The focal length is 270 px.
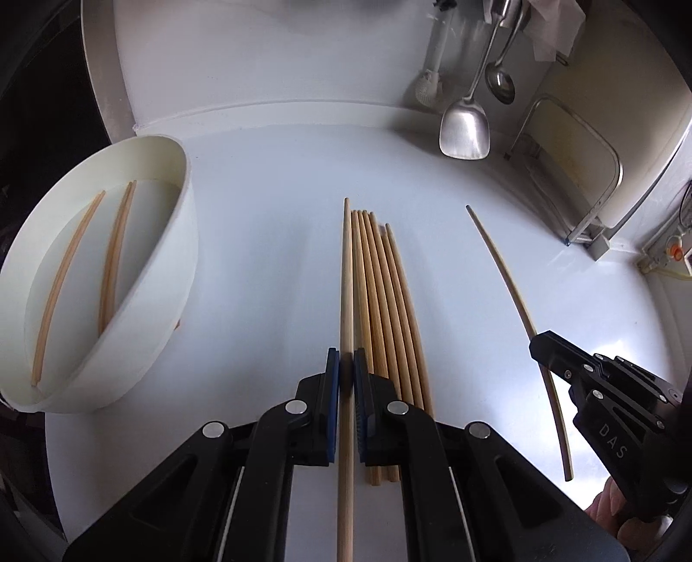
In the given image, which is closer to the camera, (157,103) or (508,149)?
(157,103)

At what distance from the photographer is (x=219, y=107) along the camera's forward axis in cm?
30.5

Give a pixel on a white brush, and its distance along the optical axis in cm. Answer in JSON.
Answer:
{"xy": [428, 87], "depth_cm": 30.2}

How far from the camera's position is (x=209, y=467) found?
5.0 cm

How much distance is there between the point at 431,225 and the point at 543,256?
166 mm

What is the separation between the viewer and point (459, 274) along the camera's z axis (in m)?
0.238

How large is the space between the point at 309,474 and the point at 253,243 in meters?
0.194

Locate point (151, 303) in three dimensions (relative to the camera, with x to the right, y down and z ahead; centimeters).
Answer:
(-11.3, 0.8, 12.5)

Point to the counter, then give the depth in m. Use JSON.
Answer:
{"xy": [268, 242], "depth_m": 0.231}

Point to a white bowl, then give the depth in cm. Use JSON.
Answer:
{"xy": [173, 277], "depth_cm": 14.7}

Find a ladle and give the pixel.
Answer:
[500, 82]

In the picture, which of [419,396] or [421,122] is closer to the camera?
[419,396]

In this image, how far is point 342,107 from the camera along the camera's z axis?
0.337 m

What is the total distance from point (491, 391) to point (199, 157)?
43.1 cm

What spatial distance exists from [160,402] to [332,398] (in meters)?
0.155

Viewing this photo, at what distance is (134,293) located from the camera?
0.347 ft

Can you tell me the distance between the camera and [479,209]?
29.5 centimetres

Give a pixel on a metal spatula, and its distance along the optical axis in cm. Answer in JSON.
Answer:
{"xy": [465, 130], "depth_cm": 30.2}

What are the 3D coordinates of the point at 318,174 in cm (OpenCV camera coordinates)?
(-3.2, -13.3, 28.6)

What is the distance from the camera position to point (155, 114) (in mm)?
276

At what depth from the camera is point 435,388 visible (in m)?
0.183

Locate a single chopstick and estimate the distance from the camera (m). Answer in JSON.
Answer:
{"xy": [346, 277], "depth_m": 0.160}

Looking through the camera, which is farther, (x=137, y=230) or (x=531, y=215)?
(x=531, y=215)
